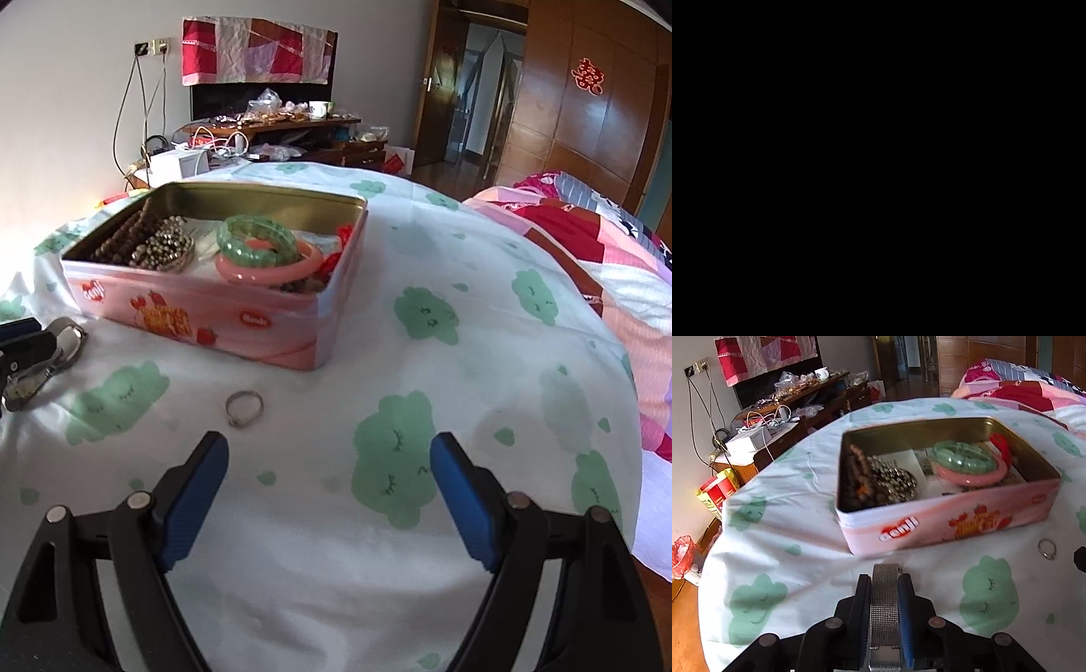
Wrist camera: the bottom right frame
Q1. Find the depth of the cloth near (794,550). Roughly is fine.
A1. Somewhere near 175 millimeters.

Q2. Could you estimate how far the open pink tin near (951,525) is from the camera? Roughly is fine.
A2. The depth is 157 millimeters.

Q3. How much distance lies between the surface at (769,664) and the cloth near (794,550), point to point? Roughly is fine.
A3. Around 132 millimeters, point to point.

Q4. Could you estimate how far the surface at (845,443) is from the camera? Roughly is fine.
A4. It's roughly 250 millimeters from the lens.

